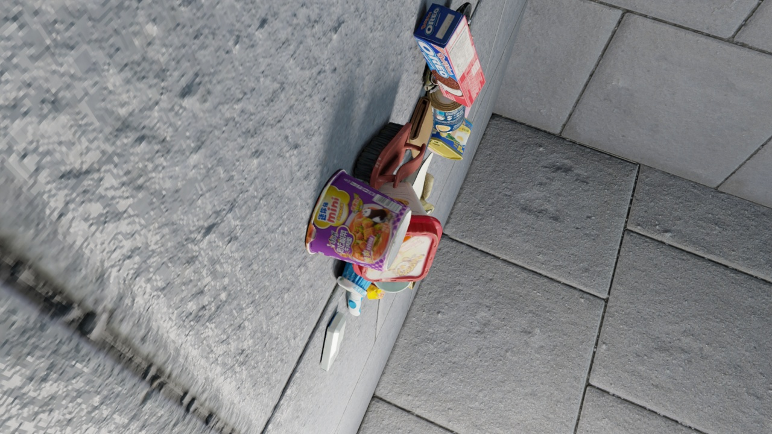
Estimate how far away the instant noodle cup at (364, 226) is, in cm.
66.9
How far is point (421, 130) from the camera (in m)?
1.014
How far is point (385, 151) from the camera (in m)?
0.739
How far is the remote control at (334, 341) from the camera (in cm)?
100.6
